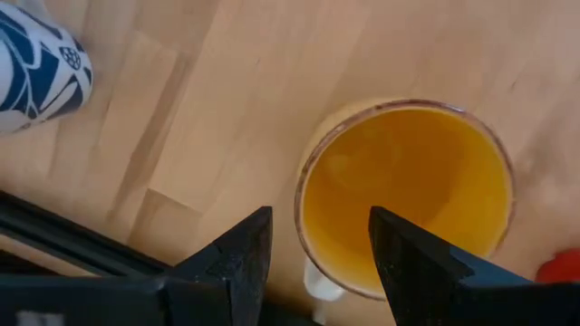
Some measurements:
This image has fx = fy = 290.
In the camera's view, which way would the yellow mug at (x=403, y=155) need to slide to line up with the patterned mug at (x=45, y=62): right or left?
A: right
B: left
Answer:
B
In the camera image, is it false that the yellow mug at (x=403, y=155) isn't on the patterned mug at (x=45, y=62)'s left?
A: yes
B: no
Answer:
B
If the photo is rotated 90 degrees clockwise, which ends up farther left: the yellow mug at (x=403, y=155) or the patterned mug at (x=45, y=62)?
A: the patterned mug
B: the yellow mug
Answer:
B
